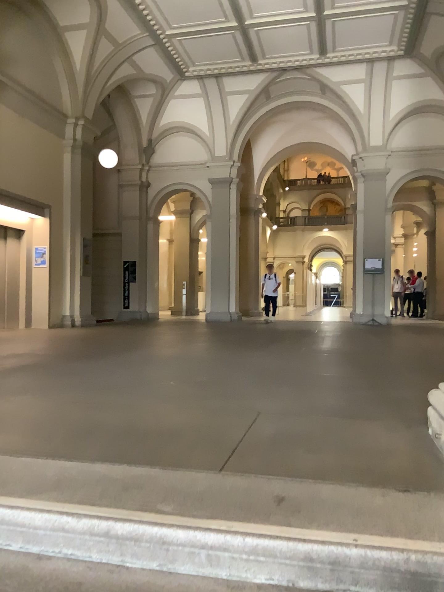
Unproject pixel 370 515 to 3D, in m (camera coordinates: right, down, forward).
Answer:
(0.45, 0.68, 1.49)

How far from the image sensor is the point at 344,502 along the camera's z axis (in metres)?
1.58

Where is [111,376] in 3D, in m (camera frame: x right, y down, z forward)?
(-0.89, 0.71, 4.02)

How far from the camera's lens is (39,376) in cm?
401

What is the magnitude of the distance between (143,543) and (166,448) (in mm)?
634

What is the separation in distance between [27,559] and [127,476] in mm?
406

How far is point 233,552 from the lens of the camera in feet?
4.58

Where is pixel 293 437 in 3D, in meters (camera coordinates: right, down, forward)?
(0.34, 0.69, 2.31)

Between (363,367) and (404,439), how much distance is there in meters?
2.22

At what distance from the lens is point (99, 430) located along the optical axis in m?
2.38

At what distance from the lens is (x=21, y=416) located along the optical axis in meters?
2.67

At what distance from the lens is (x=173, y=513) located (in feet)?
4.87

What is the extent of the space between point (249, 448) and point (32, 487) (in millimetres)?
889

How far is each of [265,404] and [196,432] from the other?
0.74 metres

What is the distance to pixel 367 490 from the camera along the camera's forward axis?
1.67 metres

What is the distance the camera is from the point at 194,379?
12.9 feet

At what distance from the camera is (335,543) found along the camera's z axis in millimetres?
1332
